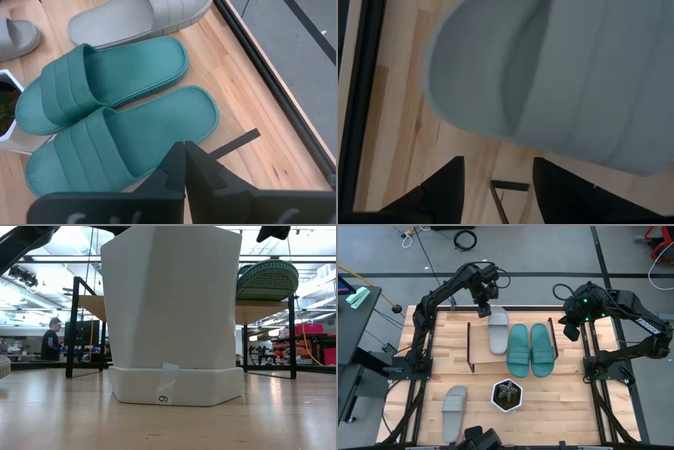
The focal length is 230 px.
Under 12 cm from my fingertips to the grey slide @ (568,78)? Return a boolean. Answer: true
